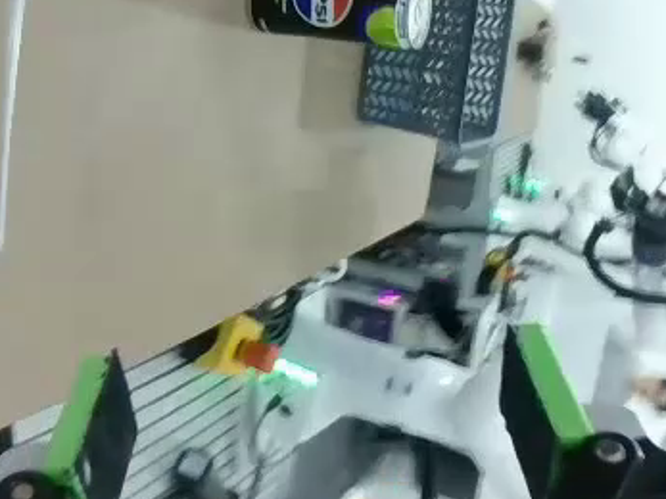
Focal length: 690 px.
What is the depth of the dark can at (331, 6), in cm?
55.2
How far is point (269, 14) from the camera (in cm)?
54.9
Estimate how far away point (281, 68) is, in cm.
61.7
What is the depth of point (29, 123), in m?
0.369
